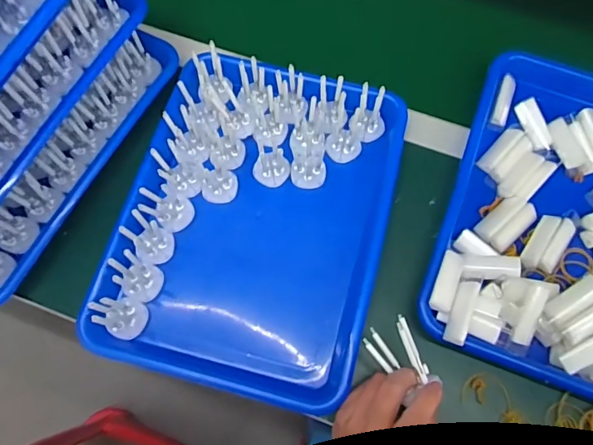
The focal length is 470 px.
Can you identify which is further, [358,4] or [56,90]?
[358,4]

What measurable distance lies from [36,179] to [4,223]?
0.050m

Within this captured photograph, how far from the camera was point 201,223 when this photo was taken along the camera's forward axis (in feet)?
1.559

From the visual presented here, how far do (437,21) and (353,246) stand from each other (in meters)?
0.349

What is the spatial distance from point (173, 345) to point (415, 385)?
0.218 m

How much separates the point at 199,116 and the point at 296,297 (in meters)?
0.214

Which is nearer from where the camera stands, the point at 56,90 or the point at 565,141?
the point at 56,90

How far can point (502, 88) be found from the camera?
51.0 cm

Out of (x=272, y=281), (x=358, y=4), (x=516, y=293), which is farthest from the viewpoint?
(x=358, y=4)

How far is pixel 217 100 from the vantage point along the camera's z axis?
48.6 centimetres

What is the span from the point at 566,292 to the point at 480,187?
12.9 cm

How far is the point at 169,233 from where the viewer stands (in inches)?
18.22

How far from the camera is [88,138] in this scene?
19.02 inches

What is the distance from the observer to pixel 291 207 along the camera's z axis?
0.485 metres

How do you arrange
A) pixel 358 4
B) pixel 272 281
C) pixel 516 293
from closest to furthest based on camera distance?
pixel 516 293
pixel 272 281
pixel 358 4

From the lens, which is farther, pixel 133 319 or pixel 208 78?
pixel 208 78

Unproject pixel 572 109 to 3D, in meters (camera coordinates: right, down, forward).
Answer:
(0.291, -0.119, 0.485)

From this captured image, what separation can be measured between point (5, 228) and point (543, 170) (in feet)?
1.726

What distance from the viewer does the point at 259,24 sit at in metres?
0.728

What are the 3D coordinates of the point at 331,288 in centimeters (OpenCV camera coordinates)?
(3.4, 6.5, 45.3)

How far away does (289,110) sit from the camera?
0.491 meters

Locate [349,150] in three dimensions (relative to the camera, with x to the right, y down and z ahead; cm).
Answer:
(5.6, -7.5, 48.8)

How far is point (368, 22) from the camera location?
0.669 meters
